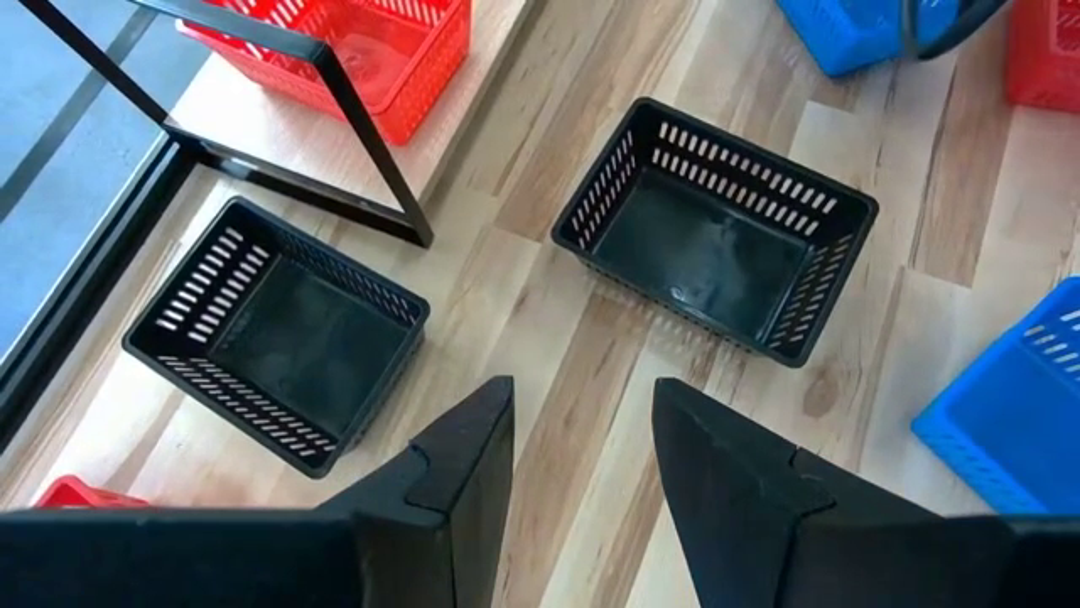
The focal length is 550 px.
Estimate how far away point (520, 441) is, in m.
0.344
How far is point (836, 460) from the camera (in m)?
0.326
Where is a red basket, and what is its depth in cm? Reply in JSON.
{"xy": [399, 39], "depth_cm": 40.2}
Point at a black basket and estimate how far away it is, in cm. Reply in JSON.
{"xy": [726, 230], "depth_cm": 37.3}
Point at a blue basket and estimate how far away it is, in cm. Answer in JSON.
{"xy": [999, 424], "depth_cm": 32.4}
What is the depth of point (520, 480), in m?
0.337
